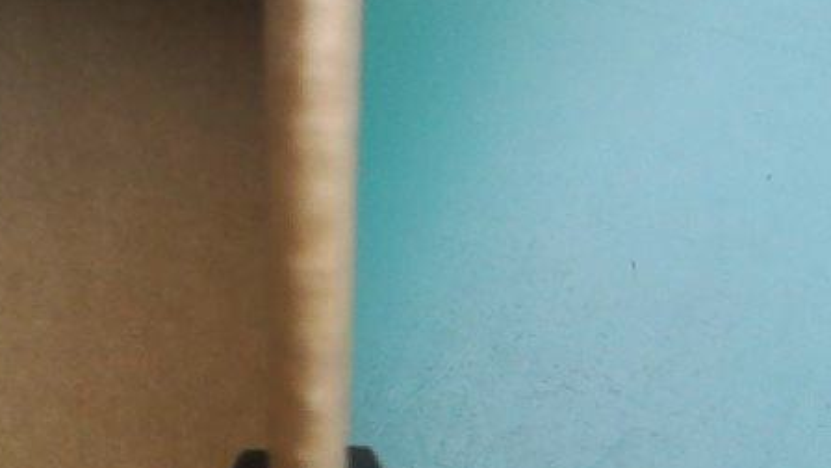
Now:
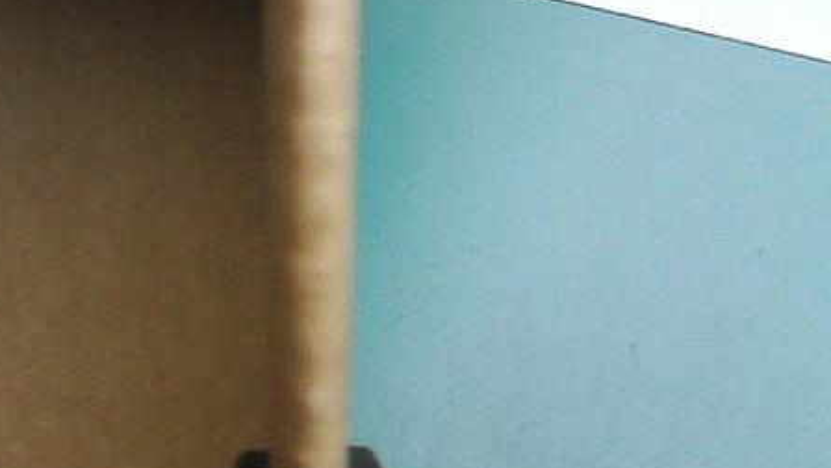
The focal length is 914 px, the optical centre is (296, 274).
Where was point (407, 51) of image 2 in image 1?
out of view
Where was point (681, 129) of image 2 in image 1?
[701, 55]
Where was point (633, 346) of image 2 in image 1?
[634, 263]
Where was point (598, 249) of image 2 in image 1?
[607, 171]
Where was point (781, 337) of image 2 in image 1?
[783, 256]
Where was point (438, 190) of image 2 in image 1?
[455, 113]
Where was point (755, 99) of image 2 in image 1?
[779, 26]
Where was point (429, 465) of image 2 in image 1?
[428, 368]
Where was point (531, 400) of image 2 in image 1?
[530, 311]
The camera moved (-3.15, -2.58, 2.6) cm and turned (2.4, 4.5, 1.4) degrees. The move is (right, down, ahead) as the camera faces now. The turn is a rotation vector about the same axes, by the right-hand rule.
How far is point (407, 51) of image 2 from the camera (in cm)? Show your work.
In image 1: out of view, so can't triangulate
Estimated depth ~ 56.7 cm
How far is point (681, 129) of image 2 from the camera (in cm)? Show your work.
In image 1: (701, 55)
Lens distortion: small
Corrected for the turn = (701, 55) rotated by (-2.4, -4.5, -1.4) degrees = (610, 93)
Parallax in x = 610 - 681 = -71 px
Pixels from centre = 610 - 296 = 314 px
Depth = (focal length * move right - pixels from centre * move ahead) / parallax = (914 * (-3.15) - 314 * 2.6) / (-71) = (-2879.1 - 816.4) / (-71) = -3695.5 / (-71) = 52.0 cm
